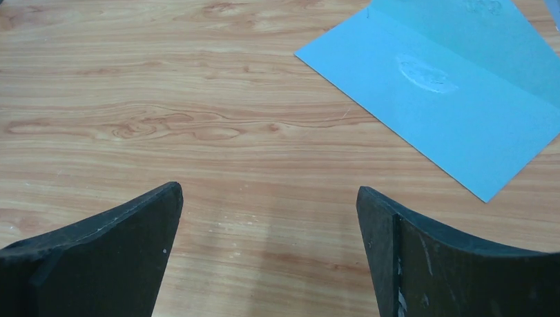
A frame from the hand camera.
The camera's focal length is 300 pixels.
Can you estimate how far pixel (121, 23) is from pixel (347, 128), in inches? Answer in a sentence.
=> A string stretched from pixel (347, 128) to pixel (121, 23) would measure 13.1 inches.
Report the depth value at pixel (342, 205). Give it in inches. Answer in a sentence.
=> In this image, the depth of pixel (342, 205) is roughly 8.7 inches.
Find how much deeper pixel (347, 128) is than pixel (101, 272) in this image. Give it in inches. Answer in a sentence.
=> The depth of pixel (347, 128) minus the depth of pixel (101, 272) comes out to 6.7 inches.
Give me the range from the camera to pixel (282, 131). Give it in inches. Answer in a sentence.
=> Pixel (282, 131) has a depth from the camera of 10.3 inches.
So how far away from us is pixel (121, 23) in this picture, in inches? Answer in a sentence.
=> Pixel (121, 23) lies at roughly 15.1 inches from the camera.
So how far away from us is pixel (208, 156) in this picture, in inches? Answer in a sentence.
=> In this image, the depth of pixel (208, 156) is roughly 10.2 inches.
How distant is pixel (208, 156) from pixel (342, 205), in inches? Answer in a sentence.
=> The Euclidean distance from pixel (342, 205) to pixel (208, 156) measures 4.8 inches.
